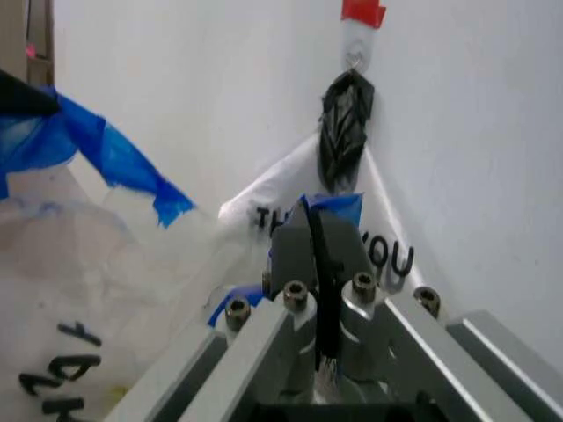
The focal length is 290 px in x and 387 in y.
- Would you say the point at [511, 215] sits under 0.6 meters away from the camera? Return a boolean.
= True
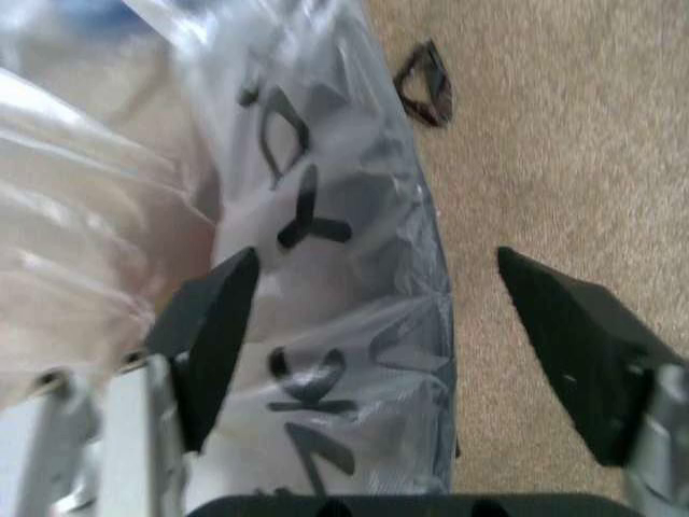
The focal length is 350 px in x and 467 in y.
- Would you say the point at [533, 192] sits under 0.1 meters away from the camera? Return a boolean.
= False
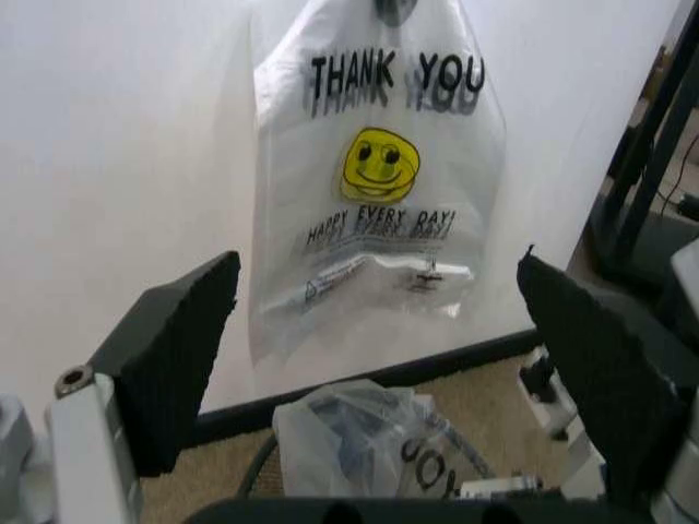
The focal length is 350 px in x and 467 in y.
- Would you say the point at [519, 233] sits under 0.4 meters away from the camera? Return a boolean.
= False
